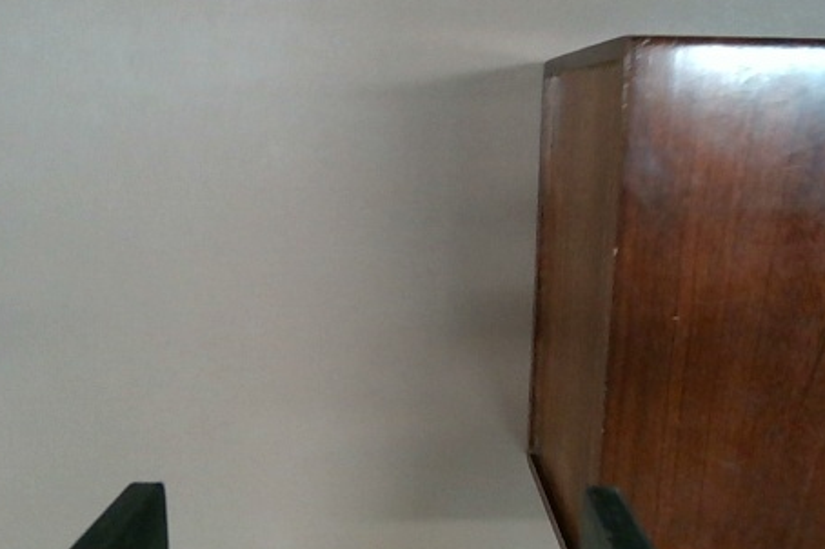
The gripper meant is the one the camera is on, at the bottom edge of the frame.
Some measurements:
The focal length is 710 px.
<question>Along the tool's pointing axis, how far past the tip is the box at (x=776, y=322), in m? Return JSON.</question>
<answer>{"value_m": 0.231}</answer>
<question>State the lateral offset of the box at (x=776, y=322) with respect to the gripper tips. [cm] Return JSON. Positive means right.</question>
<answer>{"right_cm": 21.2}</answer>
